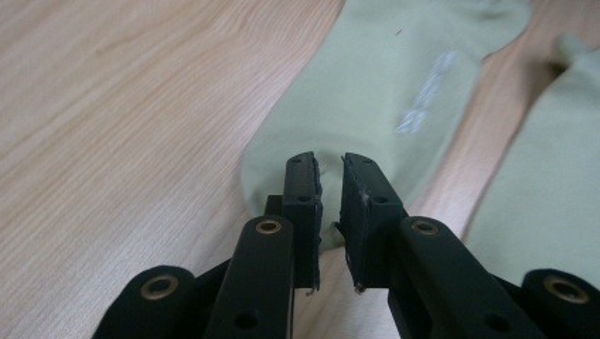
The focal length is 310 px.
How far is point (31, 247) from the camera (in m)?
0.117
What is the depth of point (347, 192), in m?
0.092
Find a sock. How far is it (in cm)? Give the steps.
Location: (374, 100)
Opposite edges: (313, 58), (448, 144)
Size in pixels = √((448 − 313)² + (144 − 58)²) = 160 px
Real size ≈ 7.7 cm
Distance = focal length × real size ÷ size in pixels = 310 × 7.7 ÷ 160 = 14.9 cm
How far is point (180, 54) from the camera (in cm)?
15.3
